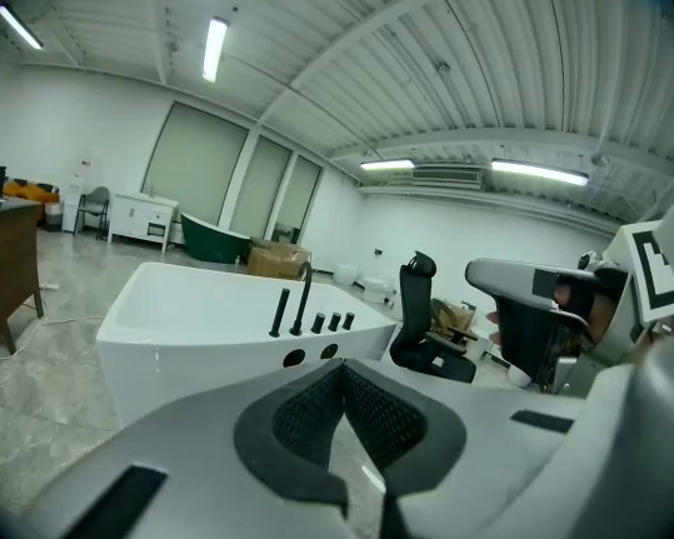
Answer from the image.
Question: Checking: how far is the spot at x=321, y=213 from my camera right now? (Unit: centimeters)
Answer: 478.4 centimeters

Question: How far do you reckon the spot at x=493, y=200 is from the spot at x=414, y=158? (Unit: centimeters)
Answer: 166.8 centimeters

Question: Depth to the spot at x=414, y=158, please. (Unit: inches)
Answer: 125.2 inches

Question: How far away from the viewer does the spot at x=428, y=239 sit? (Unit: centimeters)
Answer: 376.9 centimeters

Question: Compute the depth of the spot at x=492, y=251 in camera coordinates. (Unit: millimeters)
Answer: 2825 millimeters

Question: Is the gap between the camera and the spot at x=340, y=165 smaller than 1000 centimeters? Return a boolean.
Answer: True

